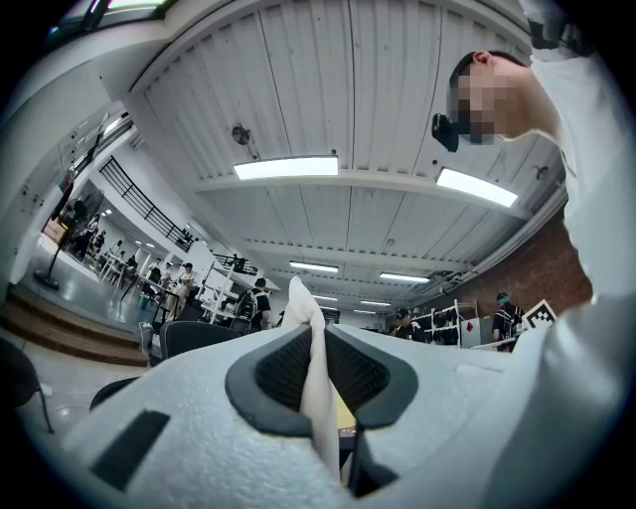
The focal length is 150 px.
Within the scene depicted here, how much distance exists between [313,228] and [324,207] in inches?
23.16

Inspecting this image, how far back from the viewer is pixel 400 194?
5.807ft

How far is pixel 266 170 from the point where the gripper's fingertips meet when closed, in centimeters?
167.4

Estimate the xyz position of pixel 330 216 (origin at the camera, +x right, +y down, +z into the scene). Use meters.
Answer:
(0.205, -0.570, 2.416)

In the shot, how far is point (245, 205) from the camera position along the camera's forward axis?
251.2 centimetres

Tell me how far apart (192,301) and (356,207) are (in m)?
3.257

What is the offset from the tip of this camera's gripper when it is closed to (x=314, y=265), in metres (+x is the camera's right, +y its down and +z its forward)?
(-0.087, 0.297, 3.326)

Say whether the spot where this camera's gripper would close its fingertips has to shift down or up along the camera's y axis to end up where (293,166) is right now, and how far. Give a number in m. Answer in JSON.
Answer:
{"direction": "up", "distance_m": 0.875}

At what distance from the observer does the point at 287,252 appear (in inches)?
135.88

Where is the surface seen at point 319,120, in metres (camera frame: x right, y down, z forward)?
(0.015, -1.291, 1.209)

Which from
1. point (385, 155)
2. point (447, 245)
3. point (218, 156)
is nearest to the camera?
point (385, 155)

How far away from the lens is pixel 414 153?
1.271 meters

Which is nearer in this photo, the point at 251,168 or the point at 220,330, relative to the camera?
the point at 220,330

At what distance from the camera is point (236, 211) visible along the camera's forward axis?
2.698 meters

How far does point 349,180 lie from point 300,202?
948mm

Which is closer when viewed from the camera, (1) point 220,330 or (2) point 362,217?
(1) point 220,330

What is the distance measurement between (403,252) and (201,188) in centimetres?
398.9

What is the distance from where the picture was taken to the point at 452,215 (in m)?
1.793

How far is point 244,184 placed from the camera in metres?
1.817

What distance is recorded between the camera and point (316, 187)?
1.968 meters

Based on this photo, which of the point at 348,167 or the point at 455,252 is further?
the point at 455,252

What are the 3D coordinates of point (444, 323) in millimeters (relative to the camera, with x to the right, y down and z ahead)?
(2965, 1708, 2677)

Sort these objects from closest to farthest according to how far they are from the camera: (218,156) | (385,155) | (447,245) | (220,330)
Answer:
(220,330) < (385,155) < (218,156) < (447,245)

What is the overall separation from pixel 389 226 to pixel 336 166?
4.953ft

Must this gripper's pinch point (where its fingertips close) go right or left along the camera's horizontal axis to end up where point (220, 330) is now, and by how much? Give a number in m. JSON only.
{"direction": "left", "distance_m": 0.273}

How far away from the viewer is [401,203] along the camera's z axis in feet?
6.182

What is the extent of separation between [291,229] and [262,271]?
7.410ft
